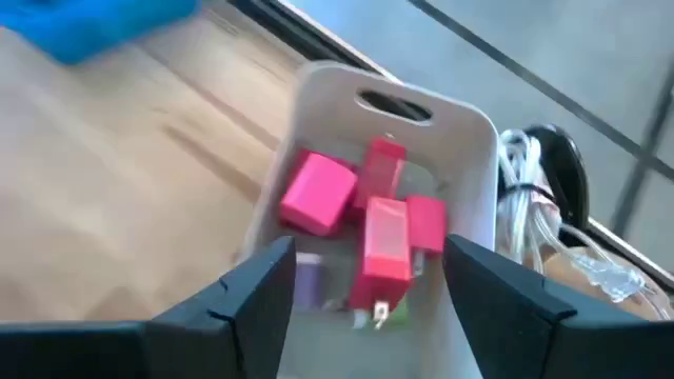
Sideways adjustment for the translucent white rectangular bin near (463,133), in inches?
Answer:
Something like 2.9 inches right.
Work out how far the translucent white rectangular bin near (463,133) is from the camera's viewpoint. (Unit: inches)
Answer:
I'd estimate 9.4 inches.
